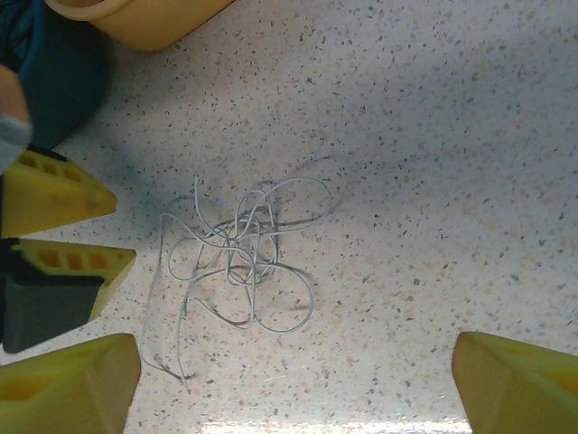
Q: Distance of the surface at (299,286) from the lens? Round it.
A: about 22 cm
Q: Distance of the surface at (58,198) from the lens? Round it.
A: about 20 cm
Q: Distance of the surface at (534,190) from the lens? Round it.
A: about 19 cm
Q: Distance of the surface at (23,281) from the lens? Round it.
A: about 14 cm
